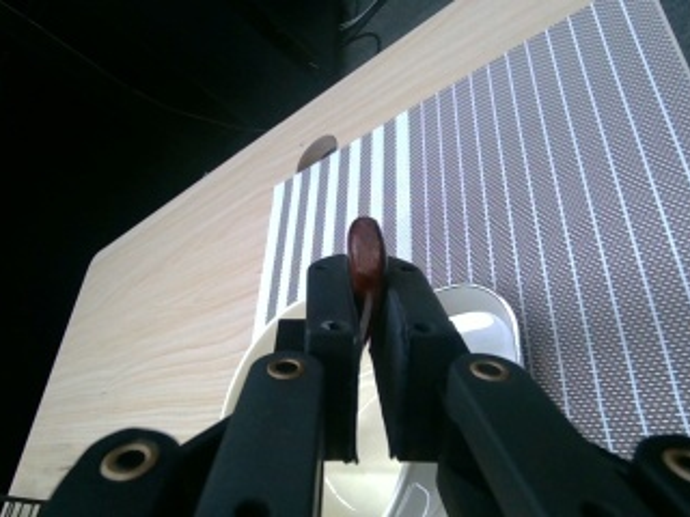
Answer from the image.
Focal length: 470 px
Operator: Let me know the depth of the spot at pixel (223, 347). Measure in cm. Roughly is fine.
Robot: Depth: 39 centimetres.
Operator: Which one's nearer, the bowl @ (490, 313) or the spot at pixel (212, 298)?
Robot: The bowl @ (490, 313) is in front.
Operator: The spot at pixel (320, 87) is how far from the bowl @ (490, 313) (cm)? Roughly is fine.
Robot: That's roughly 163 centimetres.
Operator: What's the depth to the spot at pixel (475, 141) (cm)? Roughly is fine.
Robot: About 30 centimetres from the camera.
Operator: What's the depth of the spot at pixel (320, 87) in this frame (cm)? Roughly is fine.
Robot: It's roughly 172 centimetres from the lens.
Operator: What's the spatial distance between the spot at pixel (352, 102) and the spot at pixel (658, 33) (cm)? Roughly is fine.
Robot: Somewhere around 23 centimetres.
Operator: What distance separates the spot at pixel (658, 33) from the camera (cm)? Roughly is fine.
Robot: 24 centimetres, roughly.
